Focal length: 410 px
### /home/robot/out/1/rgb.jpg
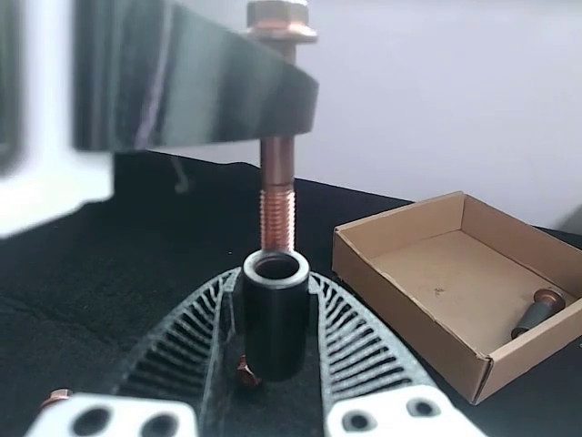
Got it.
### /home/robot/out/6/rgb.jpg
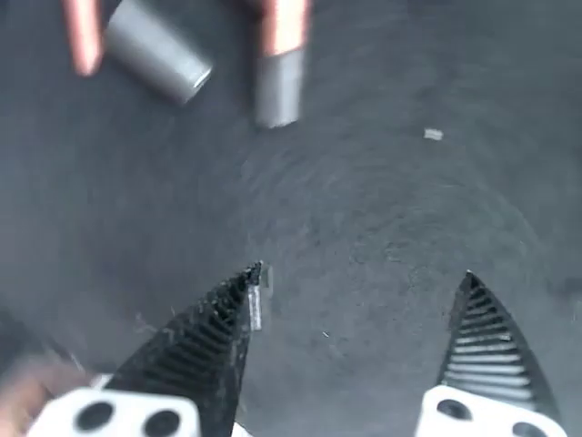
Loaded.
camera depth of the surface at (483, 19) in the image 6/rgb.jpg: 0.154 m
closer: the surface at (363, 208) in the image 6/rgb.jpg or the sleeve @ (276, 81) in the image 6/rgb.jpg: The sleeve @ (276, 81) in the image 6/rgb.jpg
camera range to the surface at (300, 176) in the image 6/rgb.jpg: 0.190 m
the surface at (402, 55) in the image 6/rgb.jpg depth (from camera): 0.162 m
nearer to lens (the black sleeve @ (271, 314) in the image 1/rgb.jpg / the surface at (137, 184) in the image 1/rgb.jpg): The black sleeve @ (271, 314) in the image 1/rgb.jpg
